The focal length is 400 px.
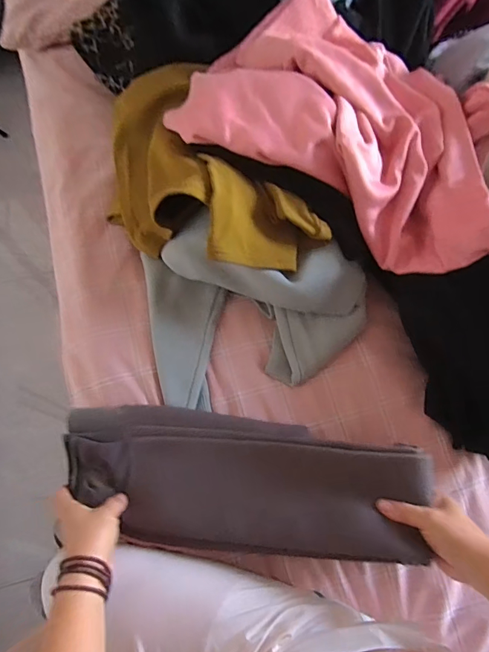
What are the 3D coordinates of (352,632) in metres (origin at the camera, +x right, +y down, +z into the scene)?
(0.112, 0.317, 0.367)

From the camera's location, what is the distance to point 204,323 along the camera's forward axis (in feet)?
2.034

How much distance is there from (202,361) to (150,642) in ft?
1.156

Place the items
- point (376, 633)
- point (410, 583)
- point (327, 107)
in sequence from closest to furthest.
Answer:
1. point (376, 633)
2. point (410, 583)
3. point (327, 107)

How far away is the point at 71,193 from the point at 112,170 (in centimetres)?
7.5

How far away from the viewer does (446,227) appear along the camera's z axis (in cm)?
53.0

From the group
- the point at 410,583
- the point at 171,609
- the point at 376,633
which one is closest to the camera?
the point at 376,633

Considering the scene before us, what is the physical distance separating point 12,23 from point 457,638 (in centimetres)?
118.9

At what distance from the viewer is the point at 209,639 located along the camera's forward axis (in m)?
0.392

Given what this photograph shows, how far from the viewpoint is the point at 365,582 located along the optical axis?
1.568 feet

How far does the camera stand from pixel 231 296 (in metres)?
0.641

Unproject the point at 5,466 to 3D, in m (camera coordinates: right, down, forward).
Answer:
(-0.640, 0.391, 1.082)

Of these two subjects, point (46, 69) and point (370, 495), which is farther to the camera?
point (46, 69)

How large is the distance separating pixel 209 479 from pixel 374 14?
0.718 metres

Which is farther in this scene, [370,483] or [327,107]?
[327,107]

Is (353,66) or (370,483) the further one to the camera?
(353,66)

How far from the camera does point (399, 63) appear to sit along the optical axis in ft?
2.209

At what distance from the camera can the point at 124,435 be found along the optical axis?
51.4 centimetres

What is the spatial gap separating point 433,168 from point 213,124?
30.4 cm

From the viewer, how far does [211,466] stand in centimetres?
49.7

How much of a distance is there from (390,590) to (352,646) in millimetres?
151

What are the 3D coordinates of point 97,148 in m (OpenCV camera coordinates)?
(-0.237, -0.279, 0.730)

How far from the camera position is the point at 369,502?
1.465ft
